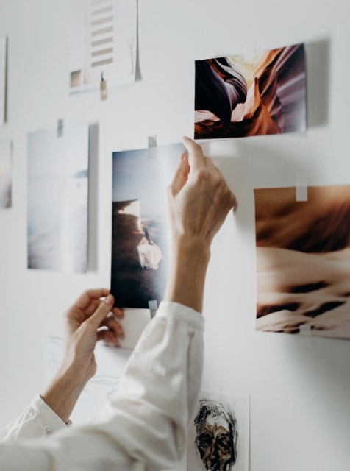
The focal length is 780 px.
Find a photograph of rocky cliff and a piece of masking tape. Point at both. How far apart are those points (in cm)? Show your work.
Photograph of rocky cliff: pixel (140, 224), depth: about 101.3 cm
Piece of masking tape: pixel (103, 88), depth: about 104.8 cm
Difference in the image plane: about 19.0 cm
Depth difference = 104.8 - 101.3 = 3.5 cm
Distance = sqrt(difference in the image plane^2 + depth difference^2) = sqrt(19.0^2 + 3.5^2) = 19.3 cm
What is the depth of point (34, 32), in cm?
112.9
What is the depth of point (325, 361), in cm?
89.5
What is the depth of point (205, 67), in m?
0.954
